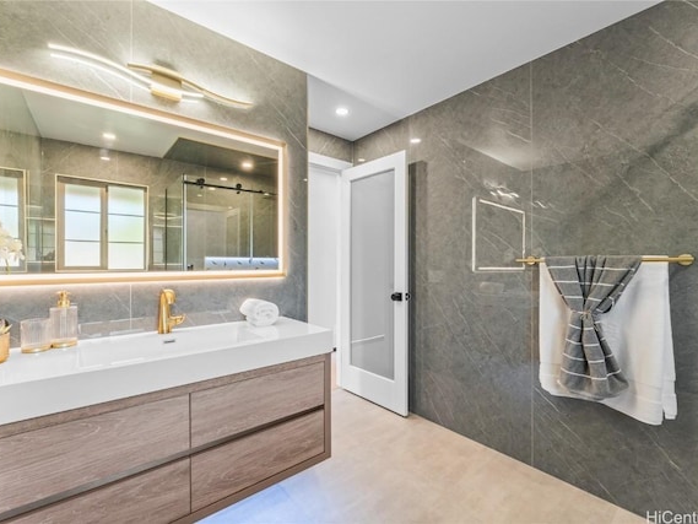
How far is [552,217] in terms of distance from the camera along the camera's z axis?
76.0 inches

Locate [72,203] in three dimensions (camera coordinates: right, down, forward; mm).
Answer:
(-1228, -262, 1497)

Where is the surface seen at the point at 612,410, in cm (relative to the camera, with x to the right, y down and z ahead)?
(138, 78, 171)

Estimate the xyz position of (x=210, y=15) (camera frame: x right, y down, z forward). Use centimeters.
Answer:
(-71, -127, 172)

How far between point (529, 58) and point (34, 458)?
2935mm

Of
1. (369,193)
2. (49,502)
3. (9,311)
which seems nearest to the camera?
(49,502)

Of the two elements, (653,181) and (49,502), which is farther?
(653,181)

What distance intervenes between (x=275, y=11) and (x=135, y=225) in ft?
4.18

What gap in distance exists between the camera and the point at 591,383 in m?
1.61

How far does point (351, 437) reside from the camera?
7.78 ft

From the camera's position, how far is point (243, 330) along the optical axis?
70.8 inches

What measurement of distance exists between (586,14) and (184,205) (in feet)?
7.48

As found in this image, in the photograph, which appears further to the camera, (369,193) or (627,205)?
(369,193)

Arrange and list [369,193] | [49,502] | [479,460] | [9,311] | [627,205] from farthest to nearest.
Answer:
1. [369,193]
2. [479,460]
3. [627,205]
4. [9,311]
5. [49,502]

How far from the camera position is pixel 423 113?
269 cm

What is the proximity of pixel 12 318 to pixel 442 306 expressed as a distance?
94.7 inches

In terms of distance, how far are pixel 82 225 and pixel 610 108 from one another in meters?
2.66

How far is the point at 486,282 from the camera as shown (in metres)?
2.27

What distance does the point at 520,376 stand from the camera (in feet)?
6.85

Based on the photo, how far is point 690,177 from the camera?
58.2 inches

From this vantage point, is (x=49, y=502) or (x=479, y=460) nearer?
(x=49, y=502)

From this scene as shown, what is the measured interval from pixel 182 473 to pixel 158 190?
51.3 inches

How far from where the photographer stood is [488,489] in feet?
6.07
